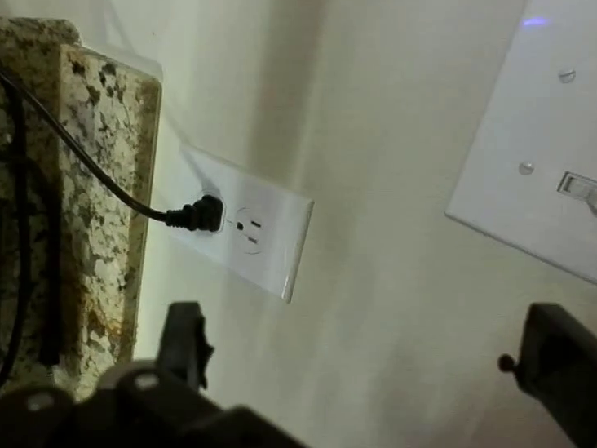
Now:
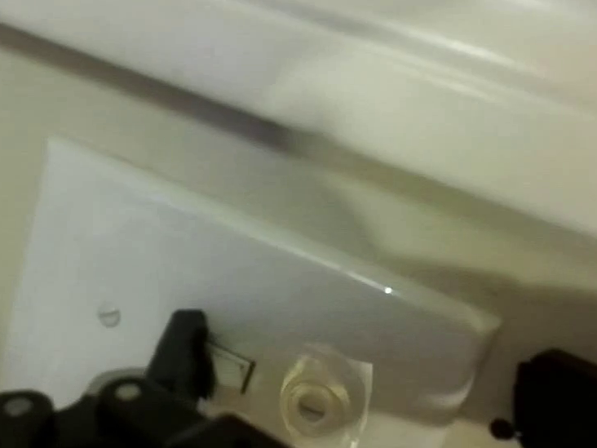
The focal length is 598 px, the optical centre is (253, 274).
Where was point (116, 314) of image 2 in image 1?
[567, 76]
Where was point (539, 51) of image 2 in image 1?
out of view
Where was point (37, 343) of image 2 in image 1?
[506, 104]
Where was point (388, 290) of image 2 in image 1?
out of view
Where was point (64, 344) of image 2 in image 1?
[526, 102]
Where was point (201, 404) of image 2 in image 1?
on the gripper
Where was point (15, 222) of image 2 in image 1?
[500, 29]
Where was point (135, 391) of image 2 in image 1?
on the gripper
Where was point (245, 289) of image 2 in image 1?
out of view
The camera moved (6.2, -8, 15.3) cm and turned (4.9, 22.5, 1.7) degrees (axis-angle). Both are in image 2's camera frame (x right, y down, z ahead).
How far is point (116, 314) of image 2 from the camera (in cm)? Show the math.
Same point in image 1: (567, 76)
Lens distortion: small
With the camera's turn undone = (567, 76) rotated by (-4.9, -22.5, -1.7) degrees = (299, 145)
Shift in x = 299 - 116 = 183 px
Pixels from centre = 299 - 253 = 46 px
Depth = (focal length * move right - pixels from centre * move ahead) / shift = (598 * 6.2 - 46 * 15.3) / 183 = (3707.6 - 703.8) / 183 = 3003.8 / 183 = 16.4 cm
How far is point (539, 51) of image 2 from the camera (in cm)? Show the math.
Same point in image 1: out of view, so can't triangulate
Estimated depth ~ 11.7 cm
